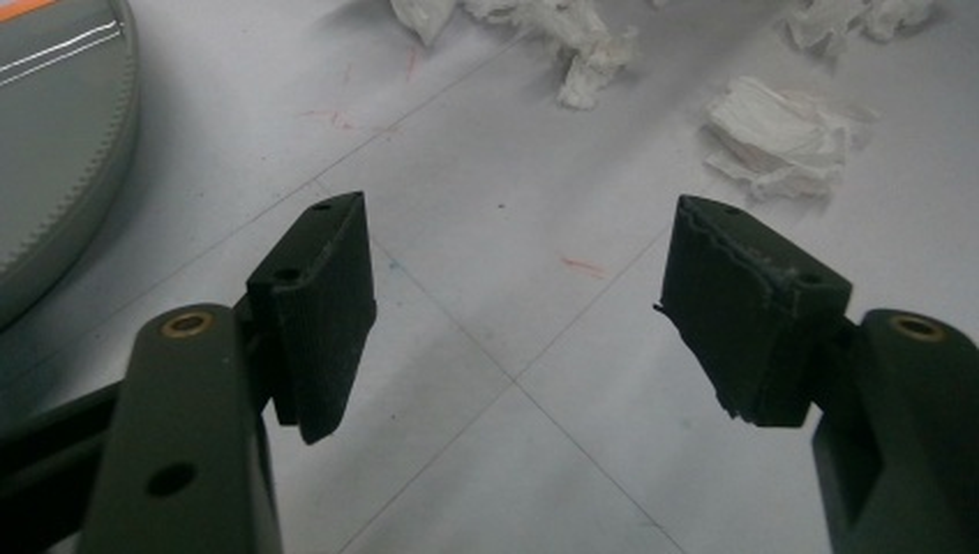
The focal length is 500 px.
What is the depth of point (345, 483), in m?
0.127
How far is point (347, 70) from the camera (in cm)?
18.7
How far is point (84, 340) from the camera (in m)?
0.140
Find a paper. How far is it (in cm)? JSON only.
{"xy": [786, 132], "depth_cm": 17.7}
